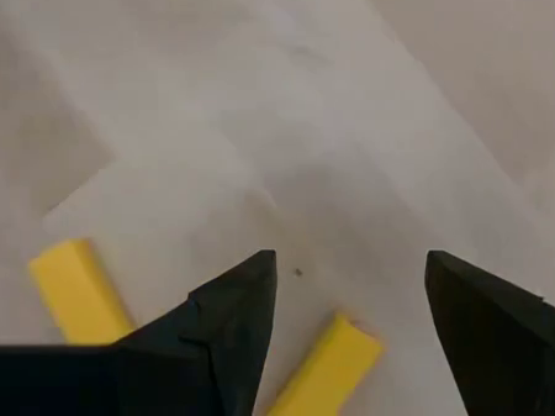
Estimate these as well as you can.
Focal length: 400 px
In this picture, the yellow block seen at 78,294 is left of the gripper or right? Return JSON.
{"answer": "left"}
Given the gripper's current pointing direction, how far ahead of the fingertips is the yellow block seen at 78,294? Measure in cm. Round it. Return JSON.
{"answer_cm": 5}
